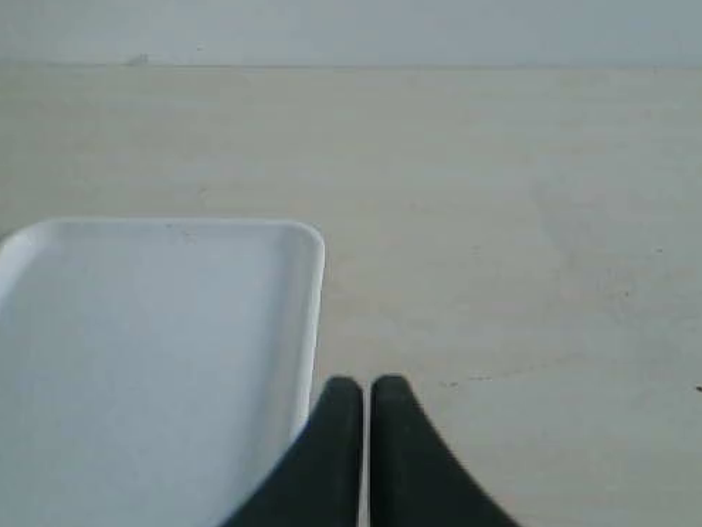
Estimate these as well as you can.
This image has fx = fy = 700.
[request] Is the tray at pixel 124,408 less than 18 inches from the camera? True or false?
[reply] True
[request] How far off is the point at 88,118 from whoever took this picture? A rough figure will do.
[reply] Somewhere near 23 inches.
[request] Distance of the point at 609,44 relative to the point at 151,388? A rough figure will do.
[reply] Looks like 20 inches.
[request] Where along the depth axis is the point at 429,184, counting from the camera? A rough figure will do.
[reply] The depth is 19 inches.
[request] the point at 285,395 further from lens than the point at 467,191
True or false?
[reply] False
